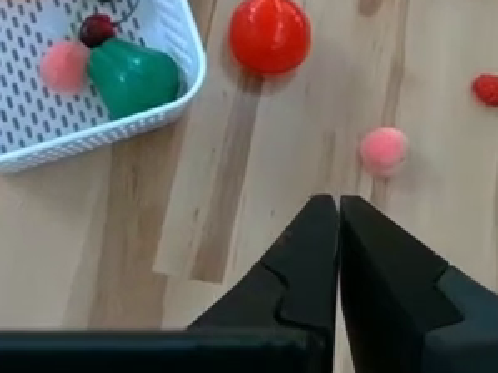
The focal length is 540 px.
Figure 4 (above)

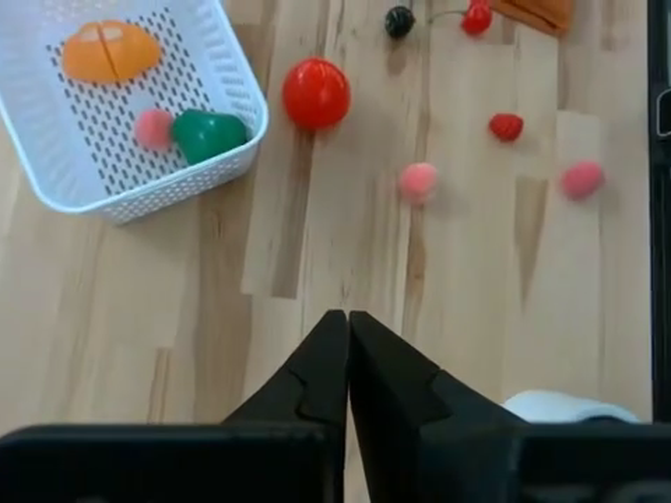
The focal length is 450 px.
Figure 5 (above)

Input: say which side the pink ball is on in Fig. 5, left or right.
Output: left
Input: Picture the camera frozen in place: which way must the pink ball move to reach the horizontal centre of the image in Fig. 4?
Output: right
